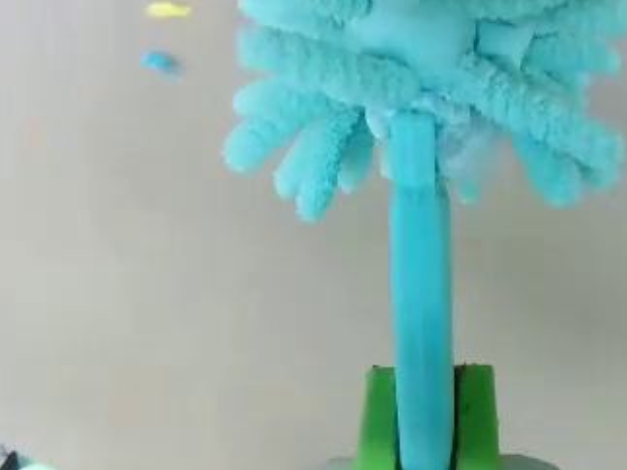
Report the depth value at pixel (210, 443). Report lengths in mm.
446mm
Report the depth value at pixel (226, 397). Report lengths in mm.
431mm
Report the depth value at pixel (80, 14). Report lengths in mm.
394mm
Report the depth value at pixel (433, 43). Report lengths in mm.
91mm
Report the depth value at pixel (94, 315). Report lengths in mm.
449mm
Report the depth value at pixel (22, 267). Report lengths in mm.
461mm
